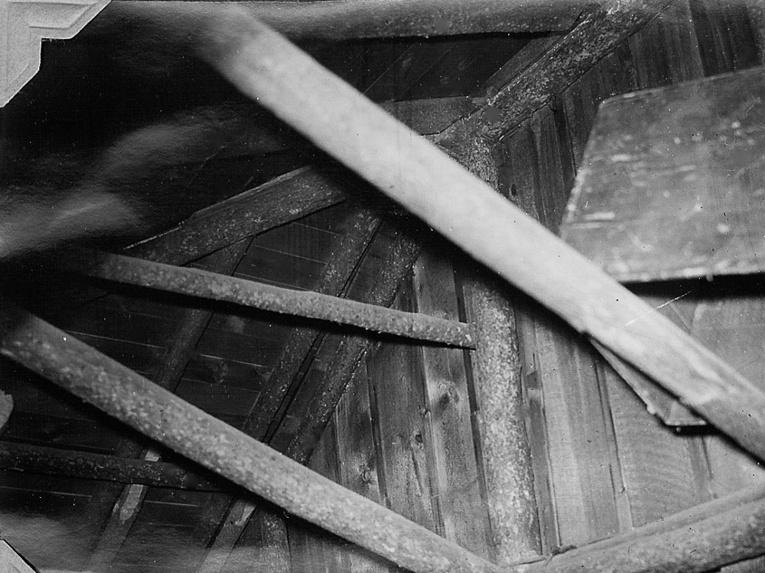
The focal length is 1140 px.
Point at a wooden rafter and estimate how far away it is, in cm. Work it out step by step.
Pixel: (273, 300)
Edge pixels: (78, 262), (472, 338)
Size in pixels = sqrt((472 - 78)**2 + (338 - 262)**2) = 401 px
Actual size ~ 160.2 cm
Distance = focal length * actual size / size in pixels = 1140 * 160.2 / 401 = 455.4 cm
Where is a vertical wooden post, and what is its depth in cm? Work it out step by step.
Pixel: (499, 397)
Edge pixels: (470, 140), (517, 560)
Size in pixels = sqrt((517 - 470)**2 + (560 - 140)**2) = 423 px
Actual size ~ 165.7 cm
Distance = focal length * actual size / size in pixels = 1140 * 165.7 / 423 = 446.6 cm
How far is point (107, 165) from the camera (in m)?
3.996
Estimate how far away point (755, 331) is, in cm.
354.2
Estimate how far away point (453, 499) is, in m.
4.737
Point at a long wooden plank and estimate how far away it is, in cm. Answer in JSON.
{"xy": [511, 244], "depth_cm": 330.3}
